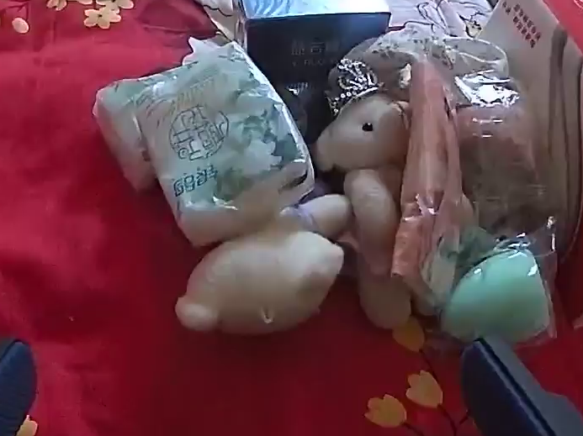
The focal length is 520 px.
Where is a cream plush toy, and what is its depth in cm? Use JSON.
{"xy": [264, 281], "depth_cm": 17.4}
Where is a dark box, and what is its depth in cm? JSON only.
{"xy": [306, 8], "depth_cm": 24.5}
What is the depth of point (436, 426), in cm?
18.7
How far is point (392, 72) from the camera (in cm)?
22.5
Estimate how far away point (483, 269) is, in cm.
20.2
